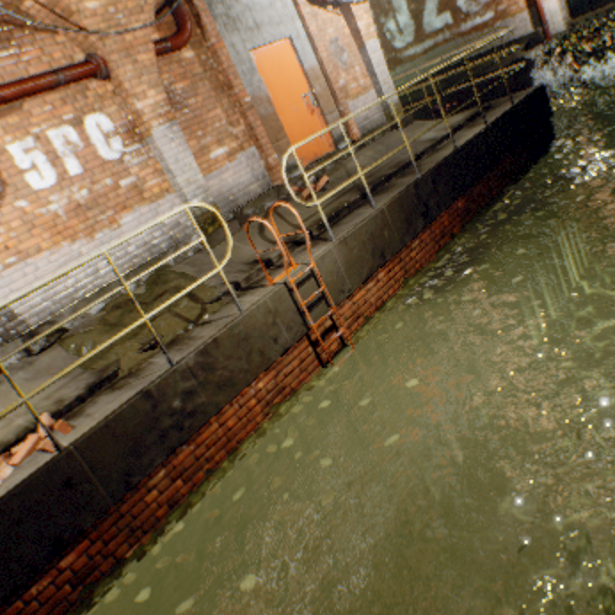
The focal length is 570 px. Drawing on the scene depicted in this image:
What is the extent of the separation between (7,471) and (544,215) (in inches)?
413

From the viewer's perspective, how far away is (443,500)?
8.51 meters

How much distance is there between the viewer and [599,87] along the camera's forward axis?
607 inches

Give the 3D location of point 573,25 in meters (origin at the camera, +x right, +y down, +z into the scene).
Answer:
(8.46, -8.95, 17.25)

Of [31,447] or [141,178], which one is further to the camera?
[141,178]

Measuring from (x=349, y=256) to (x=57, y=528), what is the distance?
4437 mm

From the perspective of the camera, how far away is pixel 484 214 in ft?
31.7

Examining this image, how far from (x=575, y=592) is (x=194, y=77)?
29.5 ft

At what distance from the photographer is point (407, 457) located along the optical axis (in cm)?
818

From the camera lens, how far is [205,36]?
8852mm

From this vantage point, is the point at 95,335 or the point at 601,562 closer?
the point at 95,335

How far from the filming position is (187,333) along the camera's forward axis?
21.7 feet

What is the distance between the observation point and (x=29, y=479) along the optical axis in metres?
4.85

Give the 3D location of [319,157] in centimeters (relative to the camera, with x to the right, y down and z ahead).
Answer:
(24, -276, 1035)

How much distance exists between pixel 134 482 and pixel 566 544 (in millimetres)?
5954

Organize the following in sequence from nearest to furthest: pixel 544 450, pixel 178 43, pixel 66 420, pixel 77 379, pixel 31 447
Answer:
pixel 31 447
pixel 66 420
pixel 77 379
pixel 178 43
pixel 544 450

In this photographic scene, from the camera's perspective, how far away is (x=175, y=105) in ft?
27.9

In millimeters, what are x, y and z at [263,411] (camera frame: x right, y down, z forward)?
(-471, 1169, 6526)

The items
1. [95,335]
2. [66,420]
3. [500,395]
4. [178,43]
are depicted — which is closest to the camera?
[66,420]

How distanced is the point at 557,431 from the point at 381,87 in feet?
24.3

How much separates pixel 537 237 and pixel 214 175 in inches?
262

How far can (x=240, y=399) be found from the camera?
6.33 meters
